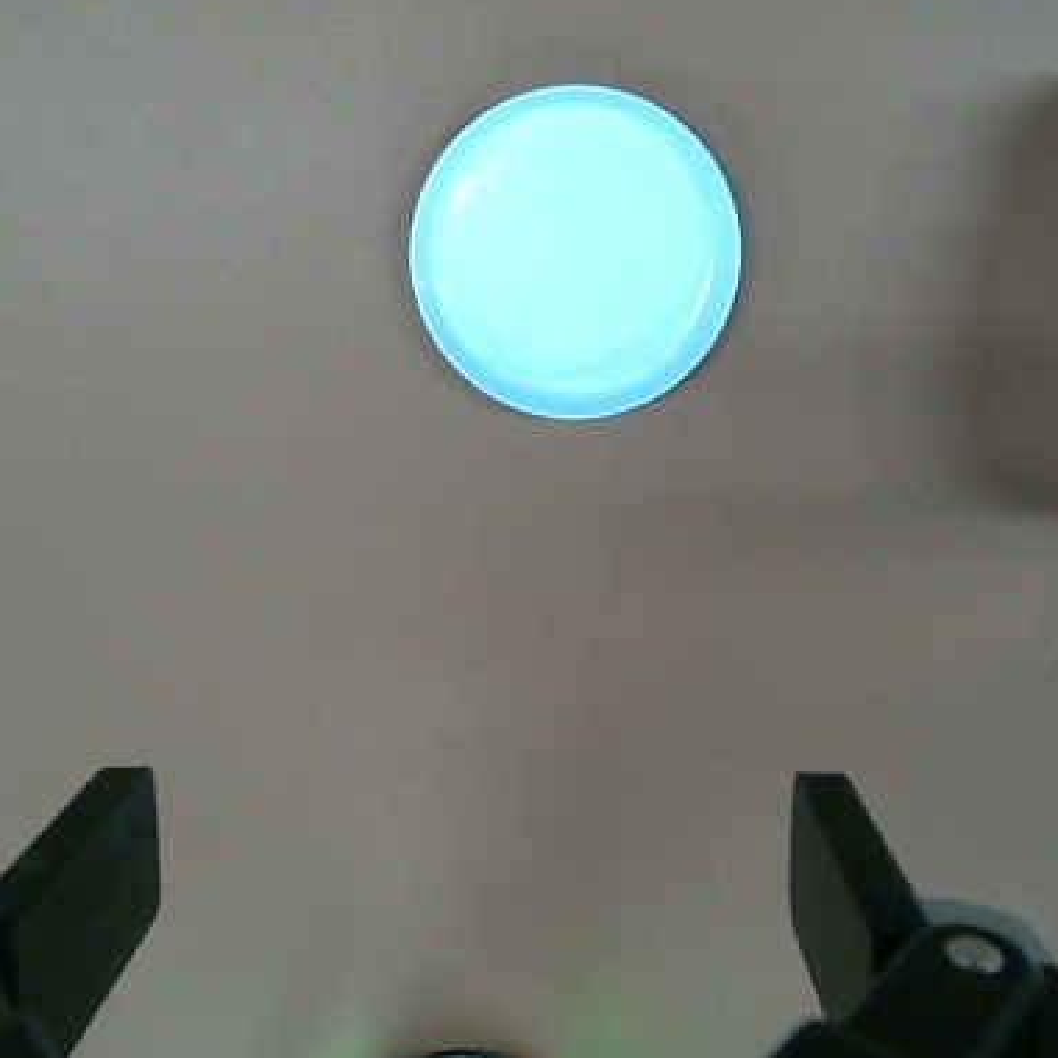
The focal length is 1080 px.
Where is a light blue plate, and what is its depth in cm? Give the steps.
Location: (577, 235)
Endpoints: (574, 87), (574, 419)
Span in pixels = 419 - 87 = 332 px
True span ~ 18.4 cm
Distance from the camera = focal length * true span / span in pixels = 1080 * 18.4 / 332 = 59.9 cm
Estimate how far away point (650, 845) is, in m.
0.689
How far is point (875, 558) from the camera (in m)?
0.654
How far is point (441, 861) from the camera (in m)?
0.690
